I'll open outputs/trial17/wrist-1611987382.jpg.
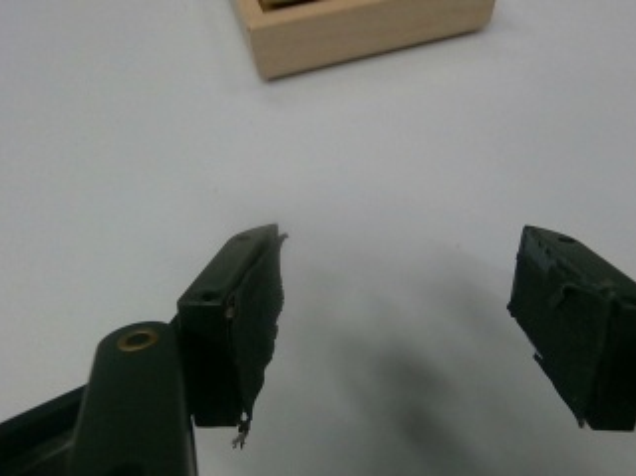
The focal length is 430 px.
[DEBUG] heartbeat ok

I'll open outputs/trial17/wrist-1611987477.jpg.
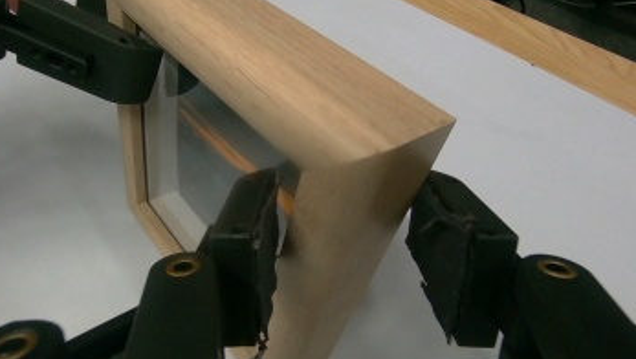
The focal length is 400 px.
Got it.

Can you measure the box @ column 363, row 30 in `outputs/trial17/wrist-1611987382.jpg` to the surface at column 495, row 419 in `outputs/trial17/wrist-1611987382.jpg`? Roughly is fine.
170 mm
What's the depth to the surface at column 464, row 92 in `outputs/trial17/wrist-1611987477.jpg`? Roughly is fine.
271 mm
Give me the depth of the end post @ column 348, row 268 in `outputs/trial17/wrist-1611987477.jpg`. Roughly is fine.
88 mm
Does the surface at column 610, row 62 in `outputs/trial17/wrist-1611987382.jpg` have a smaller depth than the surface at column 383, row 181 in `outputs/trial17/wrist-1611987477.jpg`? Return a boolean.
false
